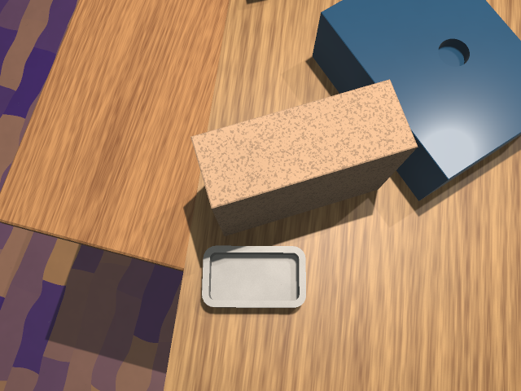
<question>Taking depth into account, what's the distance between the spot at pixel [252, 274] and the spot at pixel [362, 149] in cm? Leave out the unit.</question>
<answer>15.1</answer>
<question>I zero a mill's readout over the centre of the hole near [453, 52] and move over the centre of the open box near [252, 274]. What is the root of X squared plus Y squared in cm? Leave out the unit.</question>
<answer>24.0</answer>
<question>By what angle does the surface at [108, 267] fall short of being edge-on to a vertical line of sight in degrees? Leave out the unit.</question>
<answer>90</answer>
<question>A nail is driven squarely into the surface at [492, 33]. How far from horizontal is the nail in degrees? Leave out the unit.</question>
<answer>90</answer>
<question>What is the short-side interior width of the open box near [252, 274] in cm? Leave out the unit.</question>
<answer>3.9</answer>
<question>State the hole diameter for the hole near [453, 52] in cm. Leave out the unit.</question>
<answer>2.6</answer>
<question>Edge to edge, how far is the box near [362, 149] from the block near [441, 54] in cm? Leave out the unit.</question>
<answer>1.1</answer>
